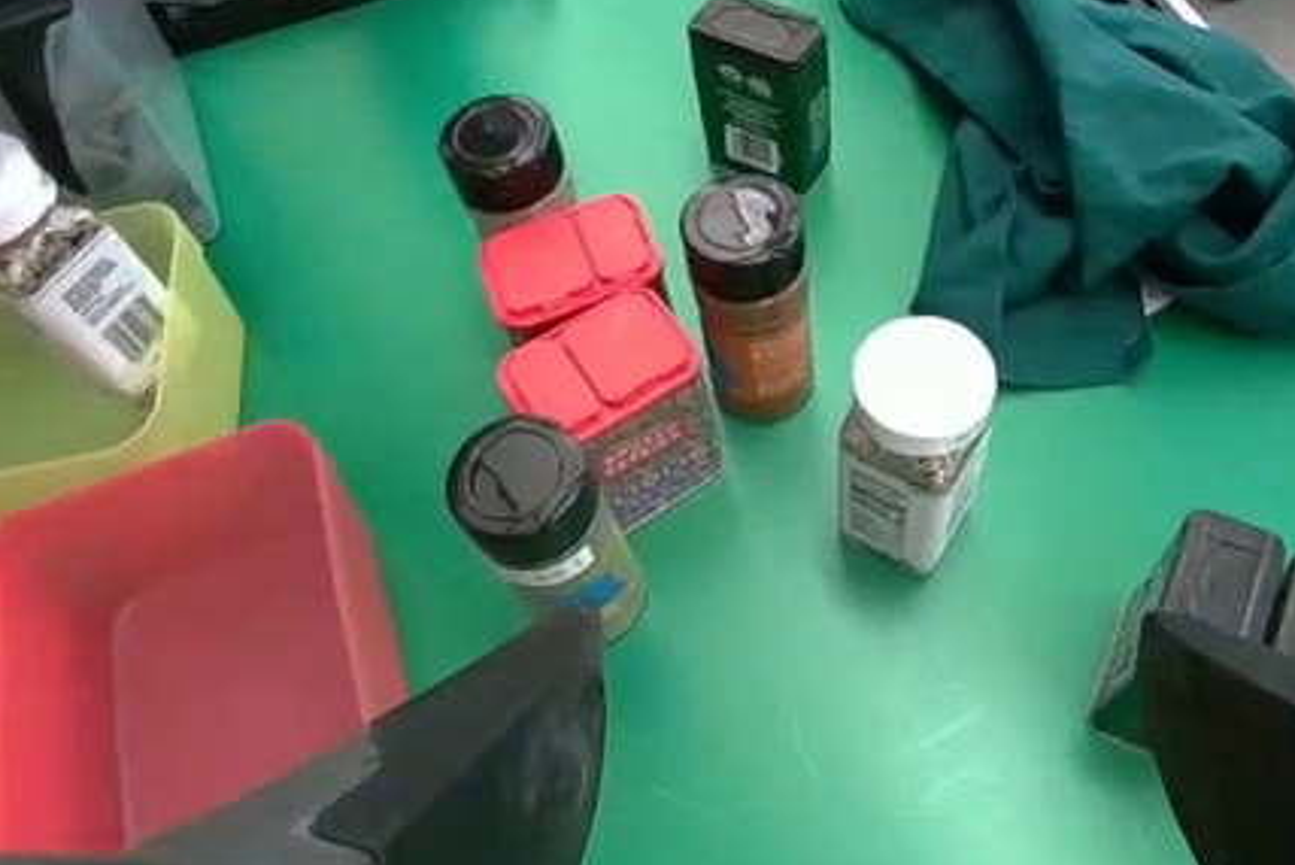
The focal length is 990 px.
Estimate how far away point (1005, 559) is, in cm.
39.7
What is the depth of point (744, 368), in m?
0.396
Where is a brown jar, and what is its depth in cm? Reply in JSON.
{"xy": [744, 232], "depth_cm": 34.5}
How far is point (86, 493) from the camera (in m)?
0.357
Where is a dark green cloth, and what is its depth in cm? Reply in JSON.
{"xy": [1153, 171], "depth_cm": 40.3}
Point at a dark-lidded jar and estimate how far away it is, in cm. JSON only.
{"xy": [526, 502], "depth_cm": 29.9}
